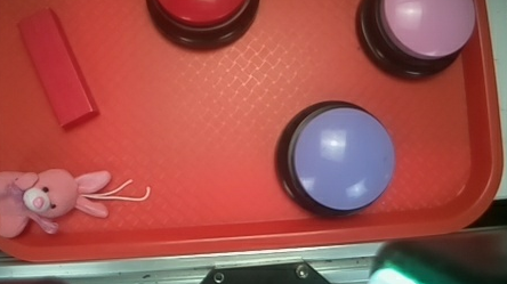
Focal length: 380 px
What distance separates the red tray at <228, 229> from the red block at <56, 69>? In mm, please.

Approximately 177 mm.

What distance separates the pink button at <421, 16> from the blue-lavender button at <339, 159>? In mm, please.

Approximately 123 mm.

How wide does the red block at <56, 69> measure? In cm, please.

Approximately 3.0 cm.

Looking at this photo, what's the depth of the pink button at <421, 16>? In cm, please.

Approximately 26.6 cm.

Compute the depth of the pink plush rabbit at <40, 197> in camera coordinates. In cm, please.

Approximately 25.5 cm.

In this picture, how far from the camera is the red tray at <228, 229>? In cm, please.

Approximately 28.2 cm.

